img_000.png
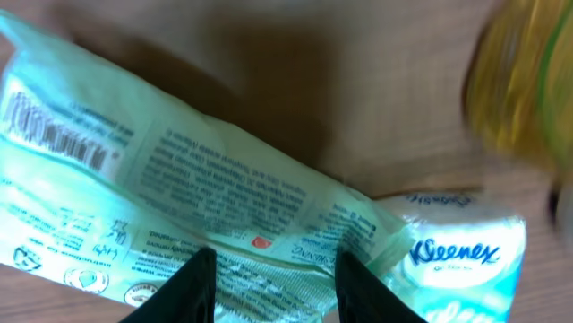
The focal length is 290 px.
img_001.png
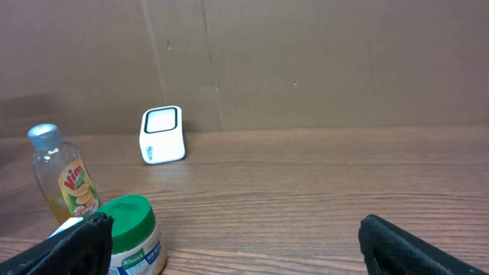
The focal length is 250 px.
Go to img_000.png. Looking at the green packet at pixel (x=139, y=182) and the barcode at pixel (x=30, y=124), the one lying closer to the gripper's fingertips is the green packet.
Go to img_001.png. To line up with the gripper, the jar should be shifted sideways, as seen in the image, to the right.
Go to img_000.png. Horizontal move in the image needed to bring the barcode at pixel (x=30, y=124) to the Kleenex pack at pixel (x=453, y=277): right.
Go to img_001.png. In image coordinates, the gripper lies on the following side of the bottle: right.
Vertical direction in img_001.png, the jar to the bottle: up.
